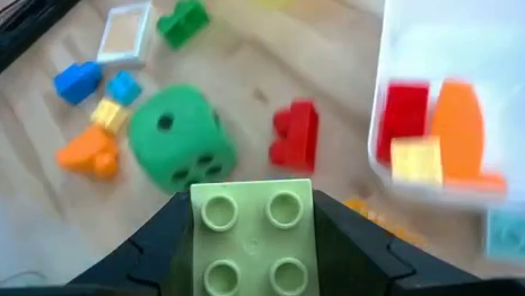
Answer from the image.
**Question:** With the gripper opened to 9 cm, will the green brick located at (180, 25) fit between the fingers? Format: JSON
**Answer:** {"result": true}

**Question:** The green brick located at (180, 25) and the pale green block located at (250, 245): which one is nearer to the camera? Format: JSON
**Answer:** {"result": "pale green block"}

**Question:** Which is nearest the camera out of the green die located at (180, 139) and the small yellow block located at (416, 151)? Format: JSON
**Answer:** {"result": "small yellow block"}

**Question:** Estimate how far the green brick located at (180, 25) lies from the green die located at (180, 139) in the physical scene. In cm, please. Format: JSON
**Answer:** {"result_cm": 19.5}

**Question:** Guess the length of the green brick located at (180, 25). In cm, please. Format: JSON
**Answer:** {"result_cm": 6.2}

